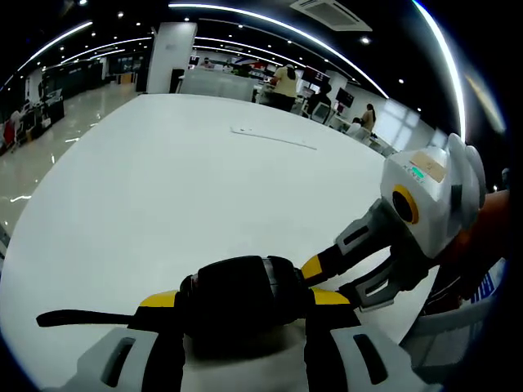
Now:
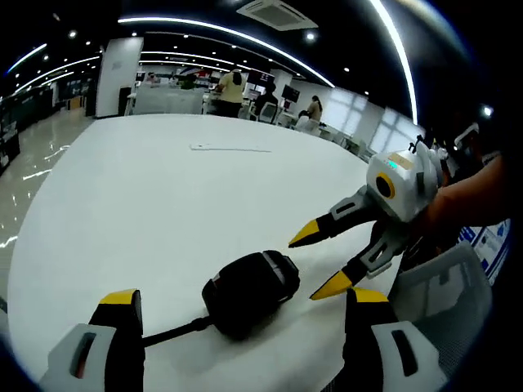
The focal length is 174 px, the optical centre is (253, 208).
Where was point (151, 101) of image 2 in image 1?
[202, 84]
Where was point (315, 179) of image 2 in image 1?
[357, 187]
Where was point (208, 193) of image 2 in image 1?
[237, 179]
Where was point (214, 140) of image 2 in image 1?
[258, 128]
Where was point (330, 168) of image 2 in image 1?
[375, 179]
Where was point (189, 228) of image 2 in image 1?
[205, 212]
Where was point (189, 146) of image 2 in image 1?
[231, 129]
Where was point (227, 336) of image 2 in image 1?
[206, 343]
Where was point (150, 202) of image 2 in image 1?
[172, 178]
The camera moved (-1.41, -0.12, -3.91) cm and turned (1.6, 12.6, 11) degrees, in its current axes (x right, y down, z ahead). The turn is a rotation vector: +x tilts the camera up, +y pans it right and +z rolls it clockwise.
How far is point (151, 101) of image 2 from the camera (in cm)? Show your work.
Same point in image 1: (202, 84)
Lens distortion: too large to triangulate
Estimated depth ≈ 83.8 cm
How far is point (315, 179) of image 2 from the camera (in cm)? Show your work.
Same point in image 1: (357, 187)
Lens distortion: too large to triangulate
Estimated depth ≈ 51.1 cm
